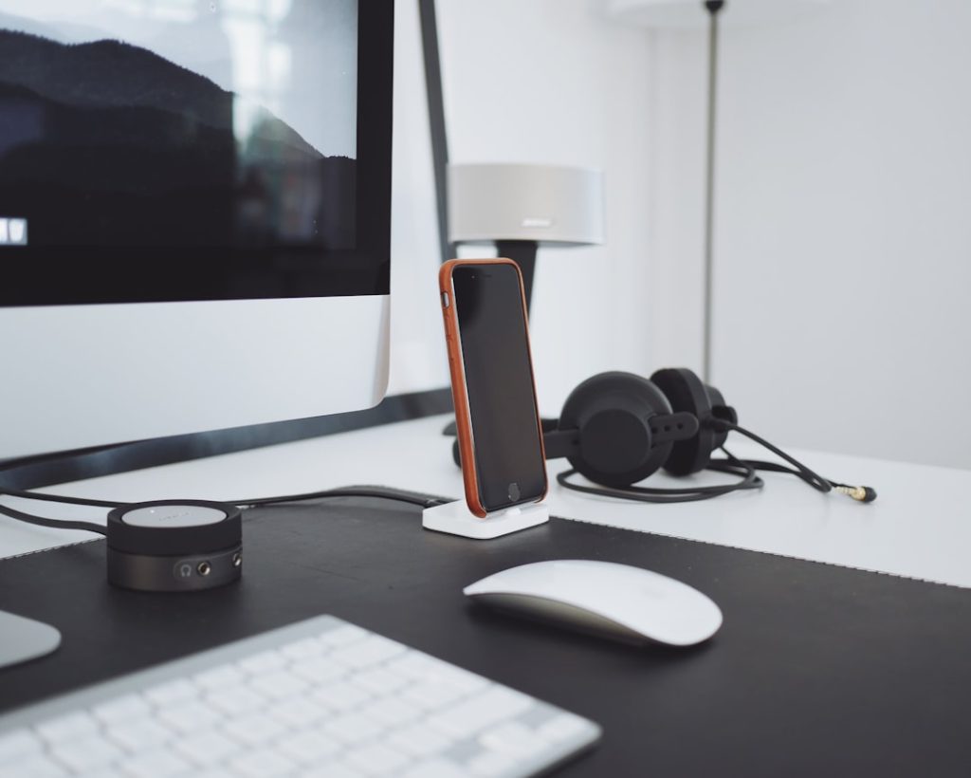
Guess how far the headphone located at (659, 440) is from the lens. 90.9 centimetres, roughly.
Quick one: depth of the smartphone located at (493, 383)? About 79.8 centimetres.
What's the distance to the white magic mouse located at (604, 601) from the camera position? Estimated at 64.5 centimetres.
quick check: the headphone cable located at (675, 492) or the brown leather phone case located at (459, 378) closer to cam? The brown leather phone case, I think.
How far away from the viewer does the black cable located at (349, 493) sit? It's about 87.4 centimetres away.
